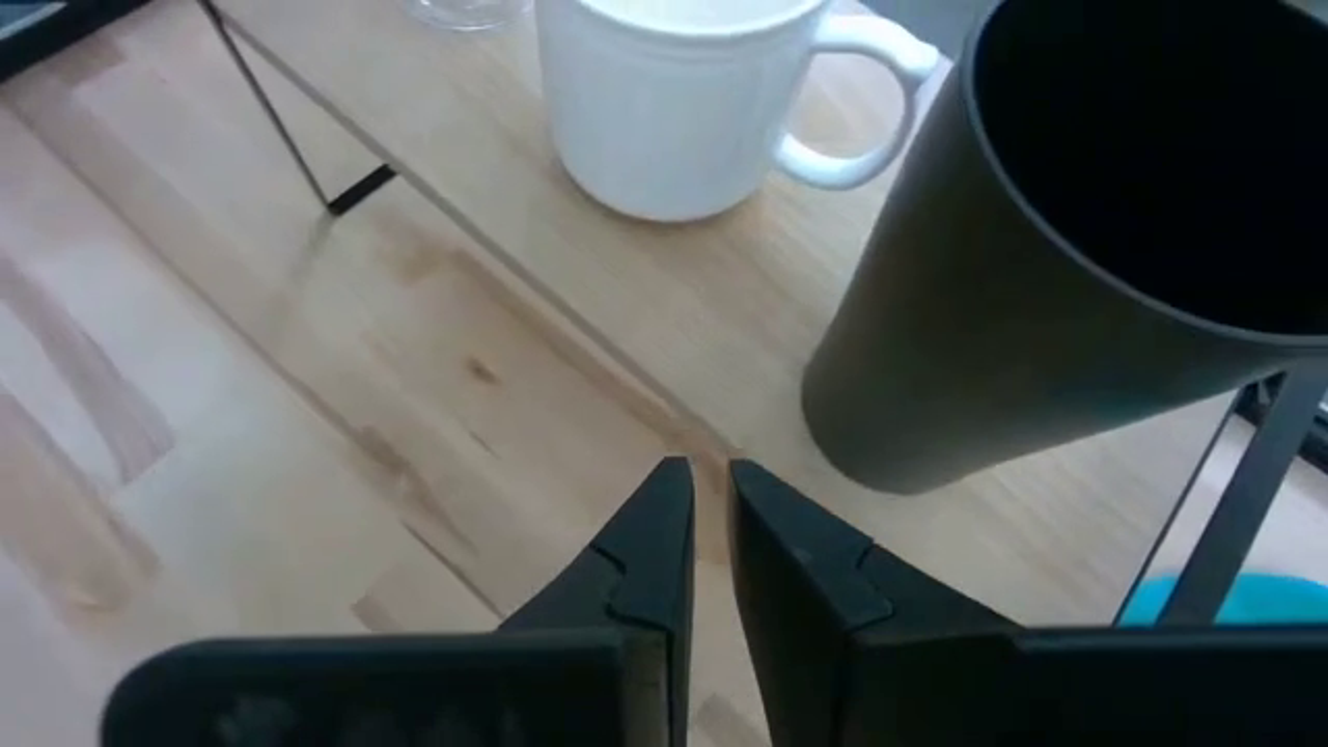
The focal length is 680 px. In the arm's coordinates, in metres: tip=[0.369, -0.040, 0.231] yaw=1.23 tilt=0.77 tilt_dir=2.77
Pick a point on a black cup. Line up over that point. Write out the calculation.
Black cup: pixel (1090, 281)
Spot straight below the gripper: (668, 608)
Gap right in the image ~ 0.048 m
Gap up in the image ~ 0.022 m
Image right, in the arm's axes = (cos(yaw), sin(yaw)) = (cos(1.23), sin(1.23)) = (0.334, 0.942)
Image up, in the arm's axes = (-sin(yaw), cos(yaw)) = (-0.942, 0.334)
Move = gap right * image right + gap up * image up = 0.048 * (0.334, 0.942) + 0.022 * (-0.942, 0.334) = (-0.005, 0.053) m
Goal = tip + move = (0.369, -0.040) + (-0.005, 0.053) = (0.364, 0.013) m
Length of the move = sqrt((-0.005)**2 + 0.053**2) = 0.053 m
Lined up to begin with (within 0.02 m)? 0.053 >= 0.02, so no
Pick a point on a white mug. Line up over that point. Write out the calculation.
White mug: pixel (667, 96)
Spot straight below the gripper: (668, 608)
Gap right in the image ~ -0.009 m
Gap up in the image ~ 0.108 m
Image right, in the arm's axes = (cos(yaw), sin(yaw)) = (cos(1.23), sin(1.23)) = (0.334, 0.942)
Image up, in the arm's axes = (-sin(yaw), cos(yaw)) = (-0.942, 0.334)
Move = gap right * image right + gap up * image up = -0.009 * (0.334, 0.942) + 0.108 * (-0.942, 0.334) = (-0.105, 0.028) m
Goal = tip + move = (0.369, -0.040) + (-0.105, 0.028) = (0.264, -0.012) m
Length of the move = sqrt((-0.105)**2 + 0.028**2) = 0.109 m
Lined up to begin with (within 0.02 m)? 0.109 >= 0.02, so no
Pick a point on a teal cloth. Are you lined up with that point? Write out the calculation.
Teal cloth: pixel (1270, 600)
Spot straight below the gripper: (668, 608)
Gap right in the image ~ 0.309 m
Gap up in the image ~ 0.005 m
Image right, in the arm's axes = (cos(yaw), sin(yaw)) = (cos(1.23), sin(1.23)) = (0.334, 0.942)
Image up, in the arm's axes = (-sin(yaw), cos(yaw)) = (-0.942, 0.334)
Move = gap right * image right + gap up * image up = 0.309 * (0.334, 0.942) + 0.005 * (-0.942, 0.334) = (0.098, 0.293) m
Goal = tip + move = (0.369, -0.040) + (0.098, 0.293) = (0.467, 0.253) m
Length of the move = sqrt(0.098**2 + 0.293**2) = 0.309 m
Lined up (within 0.02 m)? 0.309 >= 0.02, so no
